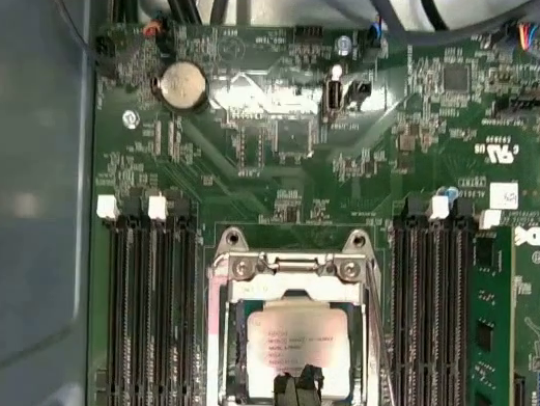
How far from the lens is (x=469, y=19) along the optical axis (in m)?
0.206

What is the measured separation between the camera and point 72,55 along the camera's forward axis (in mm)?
170

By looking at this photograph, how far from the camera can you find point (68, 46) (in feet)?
0.547

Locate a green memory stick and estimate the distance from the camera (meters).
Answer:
(486, 354), 0.163 meters

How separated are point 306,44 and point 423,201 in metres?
0.088

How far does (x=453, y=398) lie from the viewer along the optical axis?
0.579ft

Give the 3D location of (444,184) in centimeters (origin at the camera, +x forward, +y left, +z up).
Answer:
(18.7, -7.9, 0.8)

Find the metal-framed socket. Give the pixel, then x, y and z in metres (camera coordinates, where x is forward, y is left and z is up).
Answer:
[292,270], at (0.177, -0.010, -0.029)

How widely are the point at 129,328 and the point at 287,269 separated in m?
0.074

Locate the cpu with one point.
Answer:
[294, 346]

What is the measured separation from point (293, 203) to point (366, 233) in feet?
0.116

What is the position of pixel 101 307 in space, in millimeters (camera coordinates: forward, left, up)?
(178, 74, -46)

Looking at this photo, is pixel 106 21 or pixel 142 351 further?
pixel 106 21

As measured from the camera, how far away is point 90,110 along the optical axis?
7.23 inches

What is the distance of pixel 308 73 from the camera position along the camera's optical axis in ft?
0.622

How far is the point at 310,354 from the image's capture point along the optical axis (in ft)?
0.561

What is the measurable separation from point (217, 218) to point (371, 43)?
0.331 feet

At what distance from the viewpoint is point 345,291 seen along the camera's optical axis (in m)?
0.176

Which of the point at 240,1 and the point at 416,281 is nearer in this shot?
the point at 416,281
